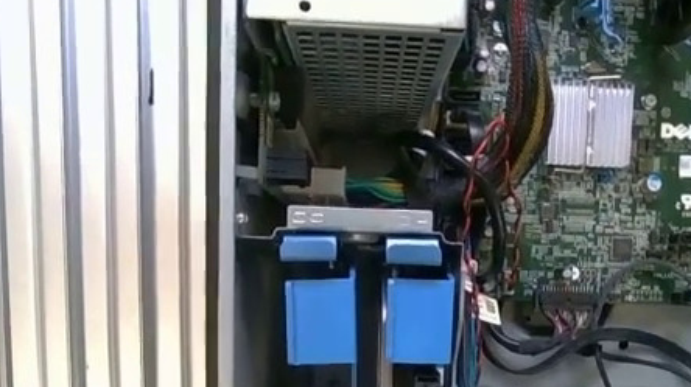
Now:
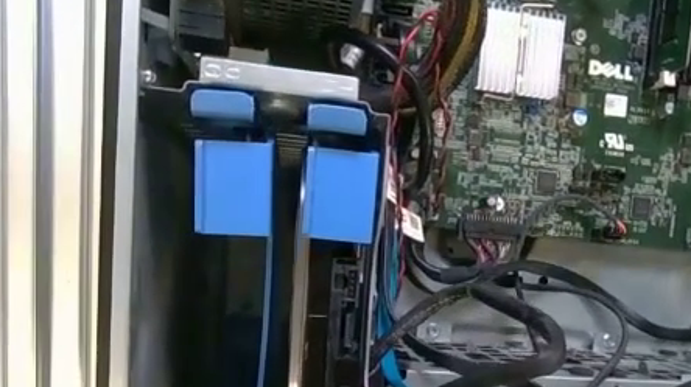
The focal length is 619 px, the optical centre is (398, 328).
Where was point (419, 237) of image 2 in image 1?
[496, 319]
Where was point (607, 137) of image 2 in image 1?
[684, 199]
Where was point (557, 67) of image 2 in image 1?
[628, 134]
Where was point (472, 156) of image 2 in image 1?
[545, 228]
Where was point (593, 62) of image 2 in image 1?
[665, 126]
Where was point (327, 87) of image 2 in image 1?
[403, 222]
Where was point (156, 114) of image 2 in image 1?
[249, 253]
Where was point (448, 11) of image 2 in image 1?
[515, 108]
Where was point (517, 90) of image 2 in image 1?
[587, 162]
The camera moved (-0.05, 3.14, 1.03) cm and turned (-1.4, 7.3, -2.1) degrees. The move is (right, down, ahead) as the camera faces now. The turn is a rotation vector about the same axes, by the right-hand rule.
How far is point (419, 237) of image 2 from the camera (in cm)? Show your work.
Match in image 1: (496, 319)
Lens distortion: small
Without the rotation = (496, 319) rotated by (1.4, -7.3, 2.1) degrees = (417, 306)
Disparity in y = 306 − 237 = 69 px
Pixels from centre = 306 − 328 = -22 px
Depth = (focal length × move down − pixels from centre × move ahead) / disparity = (619 × 3.14 − (-22) × 1.03) / 69 = (1943.66 − (-22.66)) / 69 = 1966.32 / 69 = 28.5 cm
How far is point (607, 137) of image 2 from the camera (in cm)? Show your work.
Match in image 1: (684, 199)
Lens distortion: small
Without the rotation = (684, 199) rotated by (1.4, -7.3, 2.1) degrees = (599, 199)
Disparity in y = 199 − 137 = 62 px
Pixels from centre = 199 − 328 = -129 px
Depth = (focal length × move down − pixels from centre × move ahead) / disparity = (619 × 3.14 − (-129) × 1.03) / 62 = (1943.66 − (-132.87)) / 62 = 2076.53 / 62 = 33.5 cm
